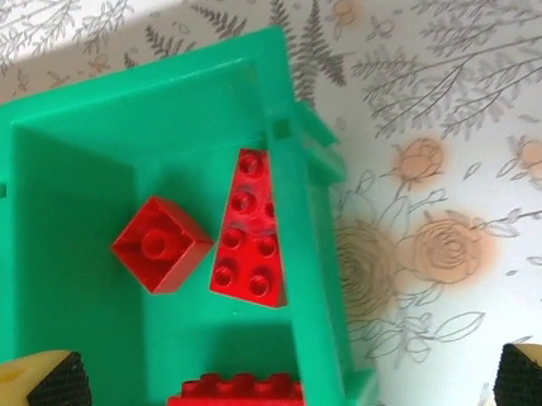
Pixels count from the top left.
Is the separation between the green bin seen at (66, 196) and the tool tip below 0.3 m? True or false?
True
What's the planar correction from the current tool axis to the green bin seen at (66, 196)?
Left by 0.094 m, down by 0.022 m
